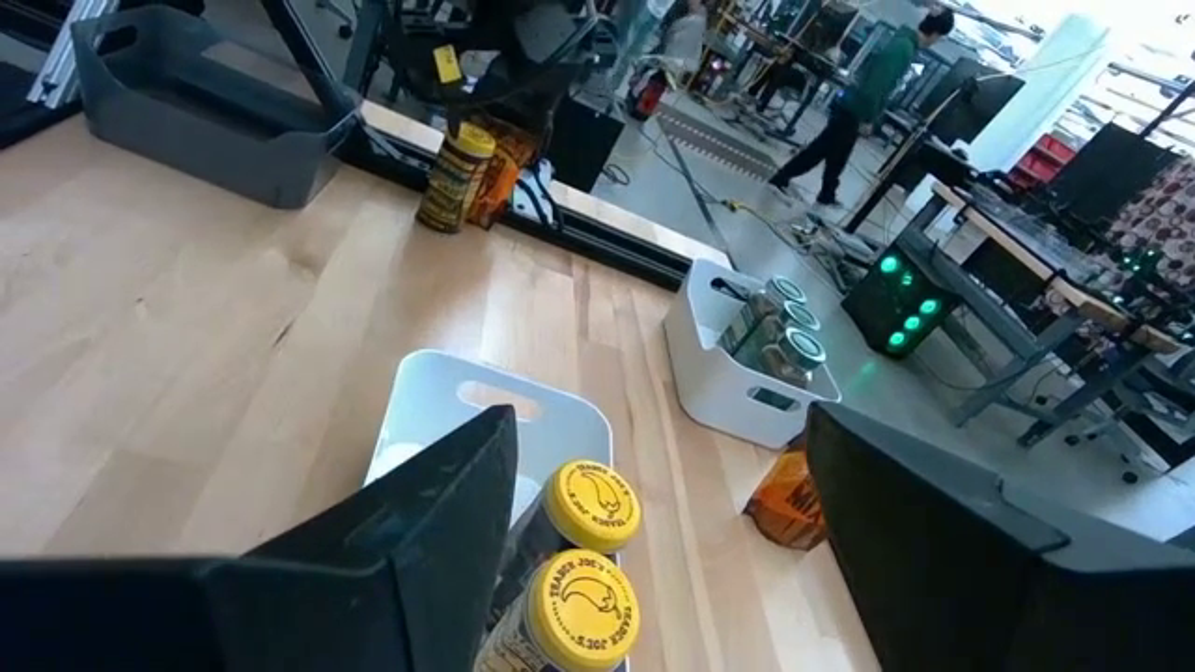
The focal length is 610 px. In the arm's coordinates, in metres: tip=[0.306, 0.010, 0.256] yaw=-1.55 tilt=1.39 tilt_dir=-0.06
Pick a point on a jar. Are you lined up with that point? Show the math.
Jar: at (566, 631)
Going straight down, the gripper lands: below the image
Gap right in the image ≈ 0.046 m
Gap up in the image ≈ 0.057 m
Image right, in the arm's axes = (cos(yaw), sin(yaw)) = (cos(-1.55), sin(-1.55)) = (0.021, -1.000)
Image up, in the arm's axes = (-sin(yaw), cos(yaw)) = (1.000, 0.021)
Move = gap right × image right + gap up × image up = 0.046 × (0.021, -1.000) + 0.057 × (1.000, 0.021) = (0.058, -0.045) m
Target = tip + move = (0.306, 0.010) + (0.058, -0.045) = (0.364, -0.035) m
Length of the move = √(0.058² + (-0.045)²) = 0.073 m
Lined up (within 0.02 m)? 0.073 ≥ 0.02, so no
